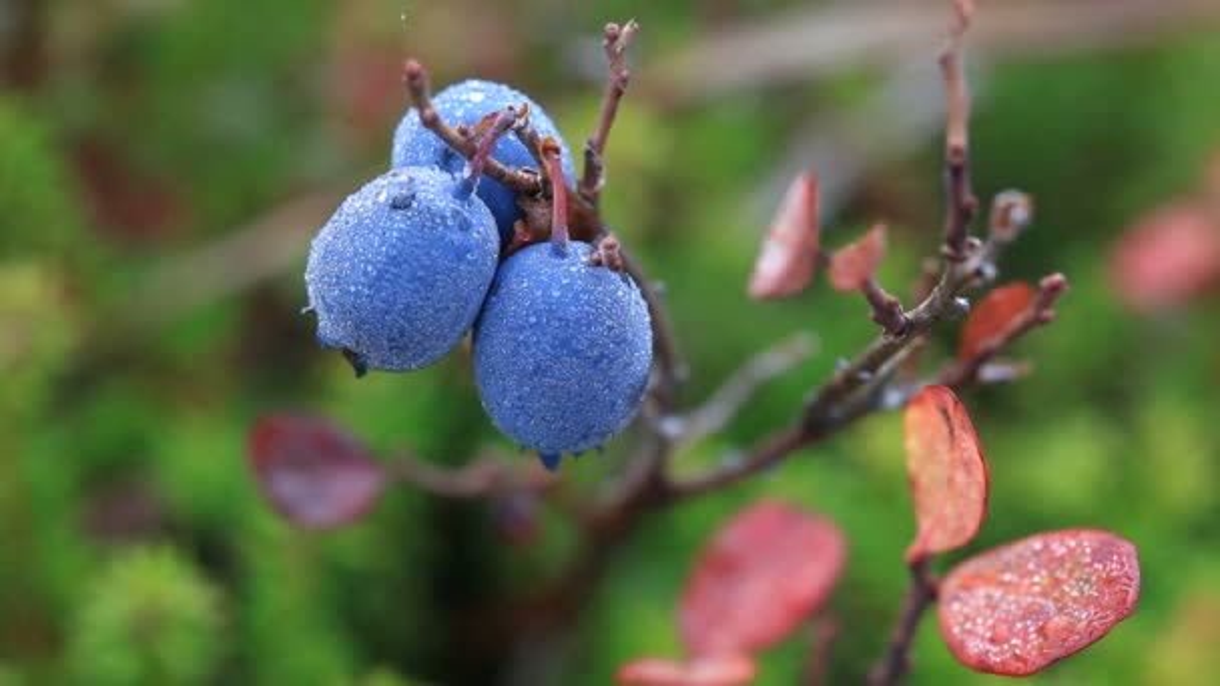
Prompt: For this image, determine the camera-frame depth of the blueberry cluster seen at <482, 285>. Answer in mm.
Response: roughly 108 mm

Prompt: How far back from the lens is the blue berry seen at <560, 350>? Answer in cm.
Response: roughly 10.8 cm

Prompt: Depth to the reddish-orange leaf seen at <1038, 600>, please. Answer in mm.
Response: roughly 119 mm

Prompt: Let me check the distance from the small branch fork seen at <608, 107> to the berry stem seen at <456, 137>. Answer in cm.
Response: roughly 1.1 cm

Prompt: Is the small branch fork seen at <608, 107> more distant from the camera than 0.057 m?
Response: yes

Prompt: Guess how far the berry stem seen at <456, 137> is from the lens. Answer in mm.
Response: roughly 106 mm

